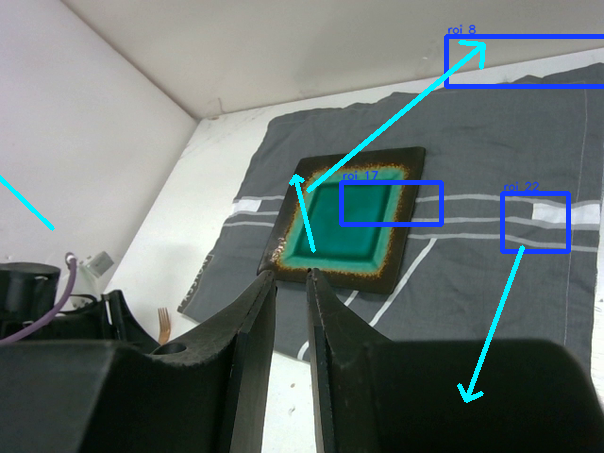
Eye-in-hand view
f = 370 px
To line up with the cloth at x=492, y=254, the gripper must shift right.
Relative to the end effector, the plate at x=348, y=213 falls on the right.
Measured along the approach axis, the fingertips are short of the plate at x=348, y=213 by 26 cm.
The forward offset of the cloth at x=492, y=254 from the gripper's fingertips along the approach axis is 14 cm.
